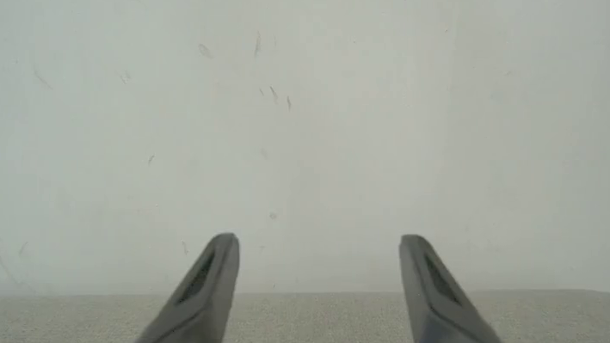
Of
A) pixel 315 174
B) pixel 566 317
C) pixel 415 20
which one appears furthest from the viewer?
pixel 315 174

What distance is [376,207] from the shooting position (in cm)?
56.3

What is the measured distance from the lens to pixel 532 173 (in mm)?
541

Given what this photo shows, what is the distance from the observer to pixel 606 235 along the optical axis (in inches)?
22.22

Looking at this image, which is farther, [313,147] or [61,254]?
[61,254]

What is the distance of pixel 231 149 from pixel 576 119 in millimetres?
430

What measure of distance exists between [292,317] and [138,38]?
36.1 centimetres

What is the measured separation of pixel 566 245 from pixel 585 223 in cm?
3.8

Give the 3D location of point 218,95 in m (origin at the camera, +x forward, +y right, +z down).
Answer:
(0.524, -0.106, -0.090)

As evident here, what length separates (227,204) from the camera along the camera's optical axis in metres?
0.57

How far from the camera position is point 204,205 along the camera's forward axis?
569mm

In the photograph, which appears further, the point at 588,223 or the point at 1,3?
the point at 588,223

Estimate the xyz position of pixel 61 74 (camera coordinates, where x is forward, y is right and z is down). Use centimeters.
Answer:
(52.3, -29.2, -11.6)

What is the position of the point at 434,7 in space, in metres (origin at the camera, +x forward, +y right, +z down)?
(0.487, 0.145, -0.186)

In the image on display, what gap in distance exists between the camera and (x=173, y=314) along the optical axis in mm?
84

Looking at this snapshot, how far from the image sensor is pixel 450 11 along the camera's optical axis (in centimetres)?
48.8

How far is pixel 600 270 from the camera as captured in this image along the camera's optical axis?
58.2 centimetres

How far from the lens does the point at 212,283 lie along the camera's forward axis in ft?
0.30

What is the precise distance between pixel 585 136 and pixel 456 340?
558 mm

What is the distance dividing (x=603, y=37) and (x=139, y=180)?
0.59 m

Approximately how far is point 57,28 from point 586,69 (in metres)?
0.62

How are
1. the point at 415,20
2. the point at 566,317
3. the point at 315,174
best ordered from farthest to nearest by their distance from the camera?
the point at 315,174 > the point at 415,20 > the point at 566,317
